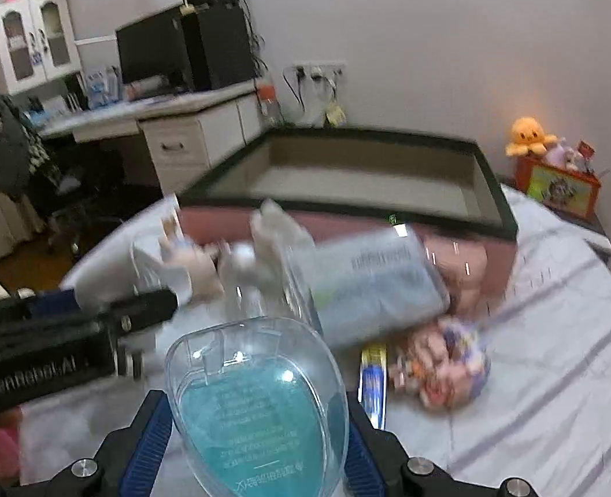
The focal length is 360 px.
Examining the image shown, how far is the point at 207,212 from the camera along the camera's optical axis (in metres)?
0.296

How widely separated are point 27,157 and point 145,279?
5.972 feet

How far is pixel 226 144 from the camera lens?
1.361m

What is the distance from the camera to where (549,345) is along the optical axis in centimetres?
20.4

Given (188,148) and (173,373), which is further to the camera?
(188,148)

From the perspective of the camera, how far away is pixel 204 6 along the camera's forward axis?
1.150 m

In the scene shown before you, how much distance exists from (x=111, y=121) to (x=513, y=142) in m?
1.628

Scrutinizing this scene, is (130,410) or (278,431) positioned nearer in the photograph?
(278,431)

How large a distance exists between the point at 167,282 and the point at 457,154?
0.391 m

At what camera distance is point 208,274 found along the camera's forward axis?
0.855 ft

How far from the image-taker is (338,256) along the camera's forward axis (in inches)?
8.04

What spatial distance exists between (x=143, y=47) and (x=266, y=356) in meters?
1.933

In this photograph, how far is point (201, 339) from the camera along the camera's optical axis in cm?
13.6

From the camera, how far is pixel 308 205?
267 millimetres

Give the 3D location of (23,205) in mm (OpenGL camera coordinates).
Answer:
(-1911, 399, -1907)

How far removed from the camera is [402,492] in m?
0.066

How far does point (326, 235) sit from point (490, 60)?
1.327 metres

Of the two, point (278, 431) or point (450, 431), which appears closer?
point (278, 431)

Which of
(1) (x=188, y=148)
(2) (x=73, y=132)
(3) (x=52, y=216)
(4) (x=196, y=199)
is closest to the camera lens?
(4) (x=196, y=199)

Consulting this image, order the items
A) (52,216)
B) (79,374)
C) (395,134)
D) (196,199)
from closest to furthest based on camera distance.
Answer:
(79,374) < (196,199) < (395,134) < (52,216)

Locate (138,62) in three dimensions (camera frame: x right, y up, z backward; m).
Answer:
(-0.821, 1.033, -1.567)

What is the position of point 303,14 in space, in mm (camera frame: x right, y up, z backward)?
(36, 1025, -1314)

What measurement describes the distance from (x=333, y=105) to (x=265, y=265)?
1.361 metres
